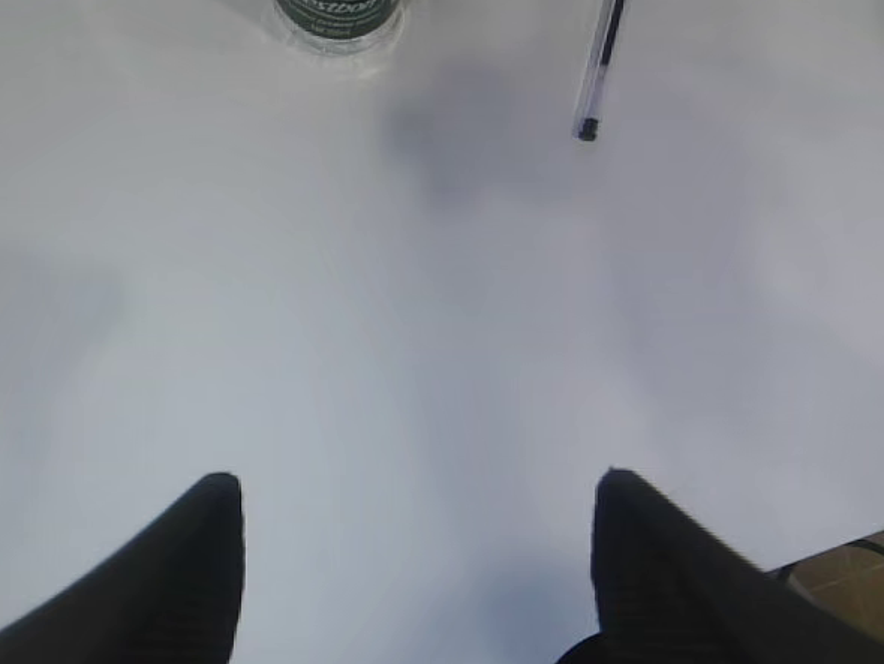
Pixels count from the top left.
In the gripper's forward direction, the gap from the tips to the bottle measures 23.4 centimeters.
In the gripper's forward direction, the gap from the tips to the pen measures 27.6 centimeters.
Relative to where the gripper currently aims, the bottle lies 3.4 centimeters left and 8.1 centimeters up.
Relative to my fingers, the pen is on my right.
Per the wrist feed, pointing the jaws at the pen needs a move up.
